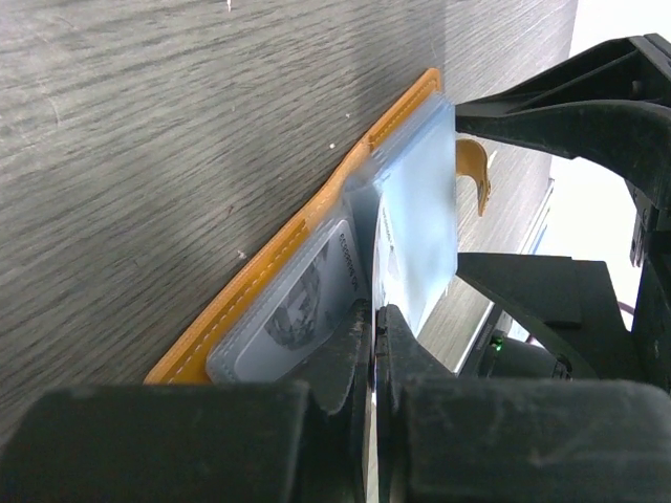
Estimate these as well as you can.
[request] Find how much deeper the spot at (460,139) is than the spot at (222,354) in this image.
[reply] 0.096 metres
[request] distance from camera to the spot at (497,205)?
[reply] 0.340 metres
[request] what depth is the spot at (81,253) at
[reply] 0.082 metres
[request] What's the depth to the spot at (207,21)?
[reply] 0.091 metres
[request] Would the spot at (532,137) be more than 0.28 metres from the camera in this shot?
[reply] Nope
